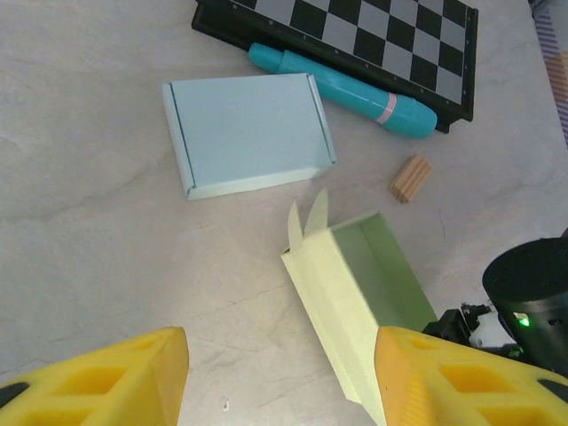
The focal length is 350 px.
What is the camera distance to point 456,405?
0.056 m

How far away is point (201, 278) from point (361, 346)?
0.158 m

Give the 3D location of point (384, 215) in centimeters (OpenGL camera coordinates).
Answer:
(12.7, -0.1, -41.7)

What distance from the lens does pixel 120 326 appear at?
30.2 centimetres

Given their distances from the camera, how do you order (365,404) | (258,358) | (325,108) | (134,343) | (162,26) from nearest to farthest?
(134,343) → (365,404) → (258,358) → (162,26) → (325,108)

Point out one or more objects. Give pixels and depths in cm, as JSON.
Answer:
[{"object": "flat light blue box", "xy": [248, 132], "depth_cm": 33.3}, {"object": "teal marker", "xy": [345, 80], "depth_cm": 39.2}, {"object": "small wooden block", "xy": [411, 177], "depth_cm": 42.3}]

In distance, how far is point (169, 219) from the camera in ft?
1.095

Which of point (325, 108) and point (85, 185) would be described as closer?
point (85, 185)

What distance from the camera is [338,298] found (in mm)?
285

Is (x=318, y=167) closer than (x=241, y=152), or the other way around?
(x=241, y=152)

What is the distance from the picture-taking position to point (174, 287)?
1.061ft

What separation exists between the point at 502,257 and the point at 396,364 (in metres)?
0.178

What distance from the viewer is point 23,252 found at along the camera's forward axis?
0.948 ft

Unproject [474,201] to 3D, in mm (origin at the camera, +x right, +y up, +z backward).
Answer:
(266, 17, -471)

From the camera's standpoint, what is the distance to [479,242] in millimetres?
460

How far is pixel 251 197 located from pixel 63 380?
30.5 centimetres

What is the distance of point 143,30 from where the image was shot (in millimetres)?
361

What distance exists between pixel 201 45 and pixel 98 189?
19.2cm
